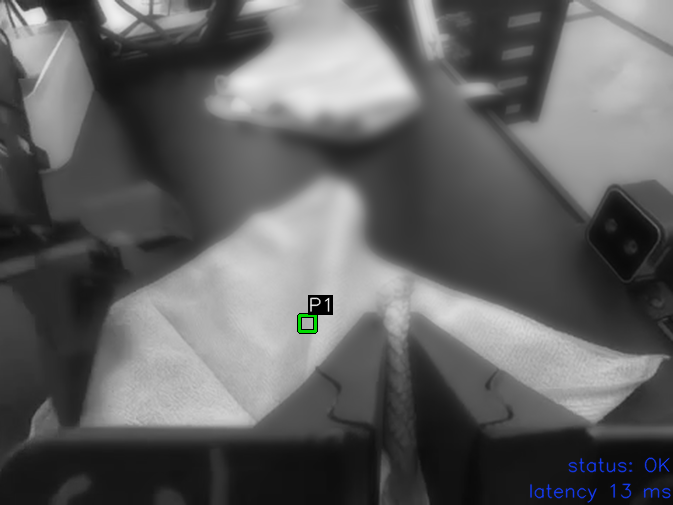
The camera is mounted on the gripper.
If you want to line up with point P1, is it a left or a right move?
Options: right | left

left

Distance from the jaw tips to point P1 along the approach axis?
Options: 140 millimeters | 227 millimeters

140 millimeters

